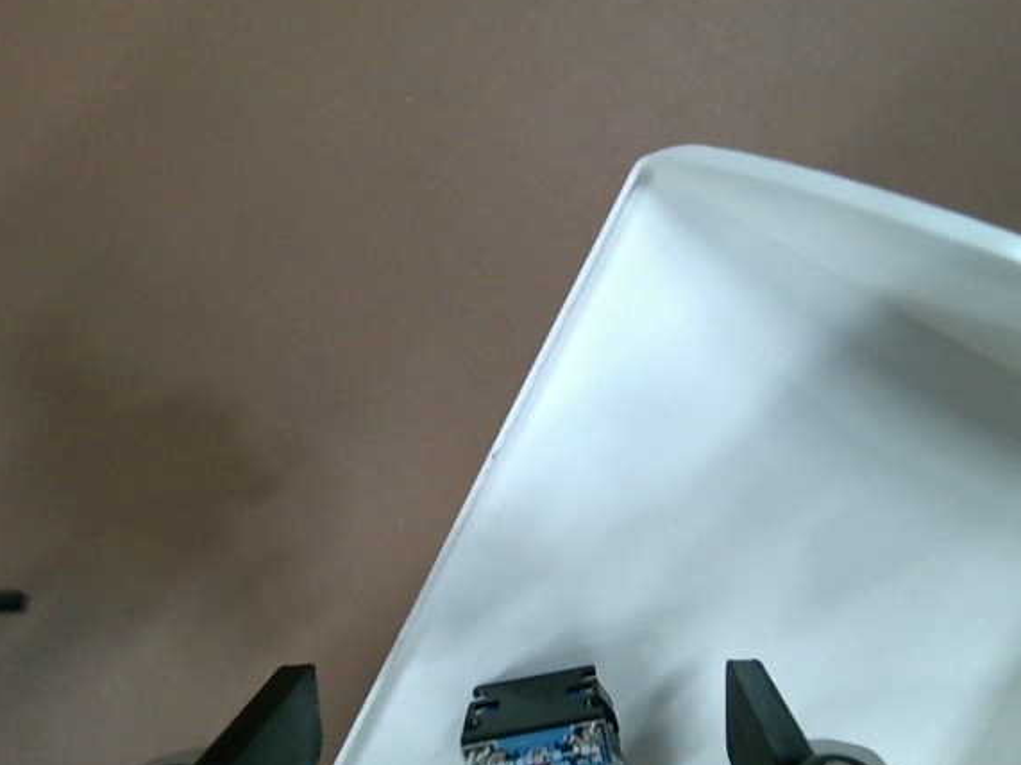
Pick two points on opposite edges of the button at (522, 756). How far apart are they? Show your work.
Actual size ≈ 4.0 cm
Endpoints: (464, 758), (621, 753)
Apparent size = √((621 − 464)² + (758 − 753)²) = 157 px
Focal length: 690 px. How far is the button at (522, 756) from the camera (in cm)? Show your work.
Depth = focal length × actual size / apparent size = 690 × 4.0 / 157 = 17.6 cm
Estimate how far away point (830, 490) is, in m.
0.20
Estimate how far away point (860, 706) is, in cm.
20.7
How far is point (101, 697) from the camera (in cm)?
38.5
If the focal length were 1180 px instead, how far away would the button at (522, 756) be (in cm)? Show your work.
Depth = focal length × actual size / apparent size = 1180 × 4.0 / 157 = 30.1 cm
